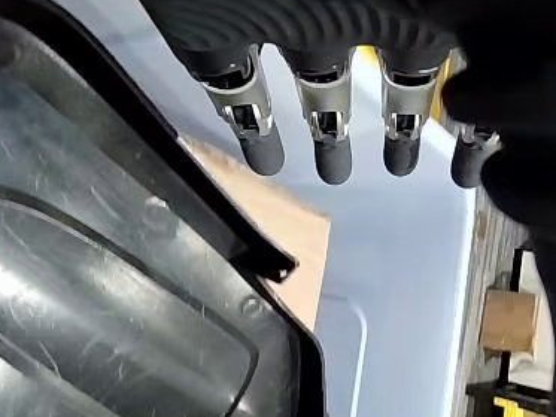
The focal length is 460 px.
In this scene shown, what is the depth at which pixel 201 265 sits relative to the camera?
23.8 centimetres

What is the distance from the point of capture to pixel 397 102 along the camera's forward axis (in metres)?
0.147

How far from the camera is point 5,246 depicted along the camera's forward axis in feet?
0.651

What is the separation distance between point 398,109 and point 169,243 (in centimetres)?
12.8

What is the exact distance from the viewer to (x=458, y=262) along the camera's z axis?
1.156 feet

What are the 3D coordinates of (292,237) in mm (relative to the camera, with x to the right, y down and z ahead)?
(11, 20, 325)

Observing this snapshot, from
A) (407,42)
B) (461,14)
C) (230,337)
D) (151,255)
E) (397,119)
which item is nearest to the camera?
(461,14)

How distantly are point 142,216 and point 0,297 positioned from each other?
0.199 feet

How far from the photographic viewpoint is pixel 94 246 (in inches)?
8.44

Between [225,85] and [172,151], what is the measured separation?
7.5 cm

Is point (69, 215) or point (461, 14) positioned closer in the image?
point (461, 14)

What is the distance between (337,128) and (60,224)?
12.1cm

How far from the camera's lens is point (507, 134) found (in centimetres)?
5.8

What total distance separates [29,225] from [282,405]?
0.550ft

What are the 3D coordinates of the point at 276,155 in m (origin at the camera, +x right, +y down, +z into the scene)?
(0.000, -0.019, 0.174)

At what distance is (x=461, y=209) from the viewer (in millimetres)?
362

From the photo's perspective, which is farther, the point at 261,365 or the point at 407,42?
the point at 261,365

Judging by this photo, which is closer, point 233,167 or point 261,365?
point 261,365

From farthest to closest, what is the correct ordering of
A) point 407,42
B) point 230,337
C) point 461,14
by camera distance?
point 230,337
point 407,42
point 461,14

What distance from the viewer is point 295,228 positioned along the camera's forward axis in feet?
1.077

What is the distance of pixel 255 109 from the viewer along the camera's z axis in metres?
0.148

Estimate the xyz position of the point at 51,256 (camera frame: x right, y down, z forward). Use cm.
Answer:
(-8.9, 2.1, 20.6)
